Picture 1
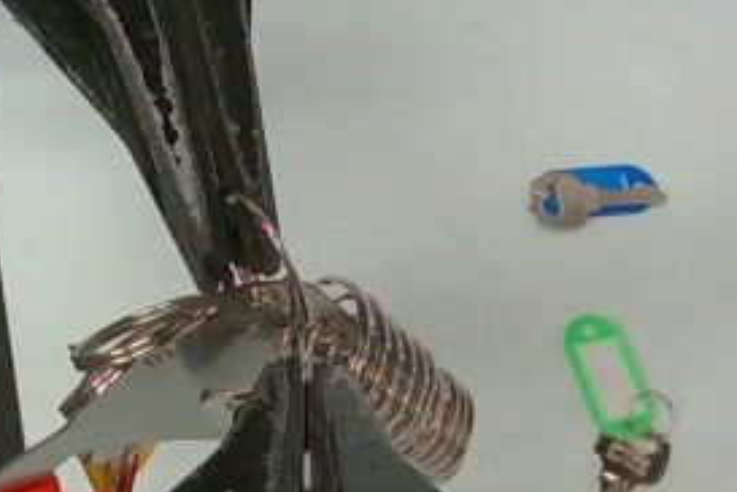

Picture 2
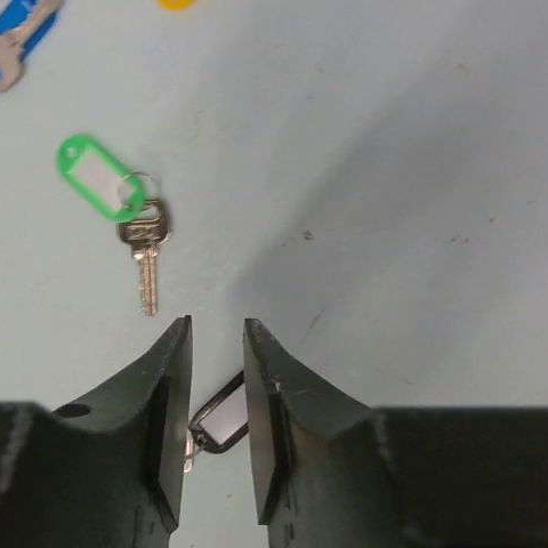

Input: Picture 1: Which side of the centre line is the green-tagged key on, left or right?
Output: right
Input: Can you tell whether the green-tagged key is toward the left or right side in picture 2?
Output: left
